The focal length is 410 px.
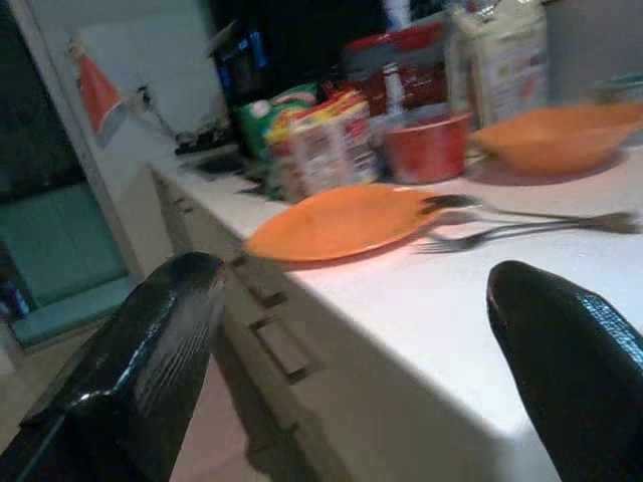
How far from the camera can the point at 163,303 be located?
0.071 meters

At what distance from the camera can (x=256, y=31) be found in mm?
656

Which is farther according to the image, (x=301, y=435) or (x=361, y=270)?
(x=301, y=435)

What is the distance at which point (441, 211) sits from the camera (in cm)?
39.4

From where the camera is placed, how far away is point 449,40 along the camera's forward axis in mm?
583

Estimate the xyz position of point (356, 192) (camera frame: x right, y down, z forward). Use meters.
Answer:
(0.042, -0.067, 0.552)

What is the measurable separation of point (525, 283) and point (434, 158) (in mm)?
472

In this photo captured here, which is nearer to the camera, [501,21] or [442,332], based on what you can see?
[442,332]

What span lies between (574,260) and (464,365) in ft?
0.462

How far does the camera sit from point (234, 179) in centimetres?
89.8

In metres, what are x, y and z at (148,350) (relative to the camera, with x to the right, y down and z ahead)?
(-0.027, 0.017, 0.063)

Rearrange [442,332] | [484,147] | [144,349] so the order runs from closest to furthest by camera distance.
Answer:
[144,349] < [442,332] < [484,147]

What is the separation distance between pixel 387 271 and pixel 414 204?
141 mm

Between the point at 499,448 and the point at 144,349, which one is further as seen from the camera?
the point at 499,448

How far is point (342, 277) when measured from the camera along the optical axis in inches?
14.10

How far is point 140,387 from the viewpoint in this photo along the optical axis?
61 mm

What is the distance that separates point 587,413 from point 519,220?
0.347 metres

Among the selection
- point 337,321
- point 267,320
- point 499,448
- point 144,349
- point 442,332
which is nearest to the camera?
point 144,349

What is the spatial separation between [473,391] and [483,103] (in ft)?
1.584

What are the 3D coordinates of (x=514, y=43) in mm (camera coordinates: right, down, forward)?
(262, -275, 563)

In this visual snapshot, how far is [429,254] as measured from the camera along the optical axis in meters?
0.360

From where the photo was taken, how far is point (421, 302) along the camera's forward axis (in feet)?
0.965
